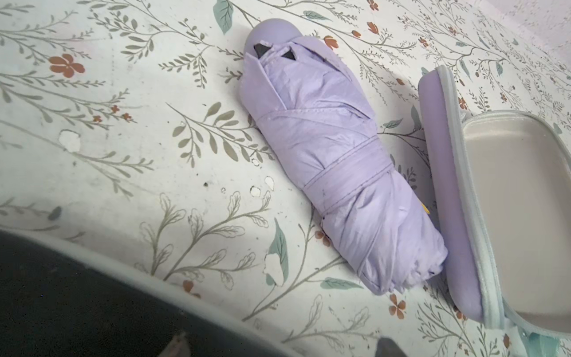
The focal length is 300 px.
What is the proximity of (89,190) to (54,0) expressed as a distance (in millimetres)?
105

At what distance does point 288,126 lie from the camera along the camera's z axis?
0.14 meters

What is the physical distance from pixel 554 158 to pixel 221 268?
0.29 metres

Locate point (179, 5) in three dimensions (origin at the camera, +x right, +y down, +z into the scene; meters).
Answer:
(-0.069, -0.105, 0.197)

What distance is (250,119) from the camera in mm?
183

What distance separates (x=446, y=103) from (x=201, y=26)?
0.555 feet

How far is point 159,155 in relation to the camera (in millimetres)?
151

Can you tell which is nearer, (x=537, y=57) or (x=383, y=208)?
(x=383, y=208)

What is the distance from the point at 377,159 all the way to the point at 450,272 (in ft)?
0.26

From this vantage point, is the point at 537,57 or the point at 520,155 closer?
the point at 520,155

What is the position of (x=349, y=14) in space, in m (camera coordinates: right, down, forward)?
(0.060, -0.143, 0.280)

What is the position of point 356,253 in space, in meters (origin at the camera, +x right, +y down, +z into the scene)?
(0.035, 0.035, 0.147)

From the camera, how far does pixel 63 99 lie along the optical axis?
0.468 feet

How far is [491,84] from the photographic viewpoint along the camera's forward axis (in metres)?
0.36

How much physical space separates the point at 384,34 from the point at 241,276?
0.26 m

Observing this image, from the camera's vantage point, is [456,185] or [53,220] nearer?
[53,220]

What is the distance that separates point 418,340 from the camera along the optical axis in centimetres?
16.9

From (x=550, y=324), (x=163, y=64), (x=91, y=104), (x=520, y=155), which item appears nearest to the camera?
(x=91, y=104)

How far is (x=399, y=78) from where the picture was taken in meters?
0.27

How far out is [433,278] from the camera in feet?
0.64

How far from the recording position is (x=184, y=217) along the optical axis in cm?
14.3

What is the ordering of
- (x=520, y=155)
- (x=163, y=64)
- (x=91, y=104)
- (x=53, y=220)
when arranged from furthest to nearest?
(x=520, y=155) → (x=163, y=64) → (x=91, y=104) → (x=53, y=220)

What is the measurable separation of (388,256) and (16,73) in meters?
0.19
